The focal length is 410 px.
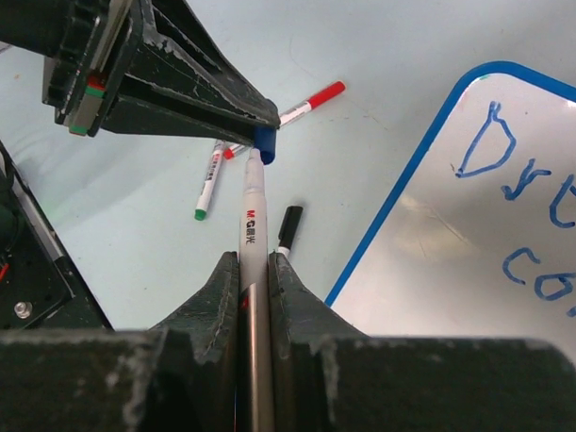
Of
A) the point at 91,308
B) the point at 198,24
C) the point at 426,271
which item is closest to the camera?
the point at 198,24

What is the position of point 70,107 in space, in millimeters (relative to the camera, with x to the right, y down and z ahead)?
(-91, -45, 161)

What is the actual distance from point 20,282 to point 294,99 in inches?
12.40

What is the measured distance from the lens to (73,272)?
35.4 cm

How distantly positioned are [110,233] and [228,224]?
0.367ft

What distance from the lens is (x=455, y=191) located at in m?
0.23

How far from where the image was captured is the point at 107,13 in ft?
0.46

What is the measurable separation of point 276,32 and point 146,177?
229mm

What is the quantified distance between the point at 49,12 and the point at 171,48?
2.02 inches

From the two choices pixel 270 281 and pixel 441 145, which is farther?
pixel 441 145

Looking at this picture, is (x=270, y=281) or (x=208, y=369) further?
(x=270, y=281)

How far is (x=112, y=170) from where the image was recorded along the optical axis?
0.40 metres

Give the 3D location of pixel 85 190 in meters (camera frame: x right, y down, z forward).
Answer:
(-0.202, -0.026, 0.389)

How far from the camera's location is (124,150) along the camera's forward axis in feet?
1.33

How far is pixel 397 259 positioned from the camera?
0.26m

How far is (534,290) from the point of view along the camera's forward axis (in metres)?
0.23

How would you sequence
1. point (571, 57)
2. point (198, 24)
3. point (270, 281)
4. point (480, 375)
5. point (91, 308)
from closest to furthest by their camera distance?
point (480, 375), point (270, 281), point (198, 24), point (91, 308), point (571, 57)

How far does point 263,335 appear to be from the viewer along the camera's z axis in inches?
4.20

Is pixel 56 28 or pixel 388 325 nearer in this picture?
pixel 56 28

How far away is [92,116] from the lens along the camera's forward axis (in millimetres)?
168

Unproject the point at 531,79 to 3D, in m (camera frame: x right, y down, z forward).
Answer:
(0.117, -0.066, 0.204)

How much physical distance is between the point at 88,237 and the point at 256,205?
281mm

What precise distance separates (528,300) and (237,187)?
24.8 centimetres
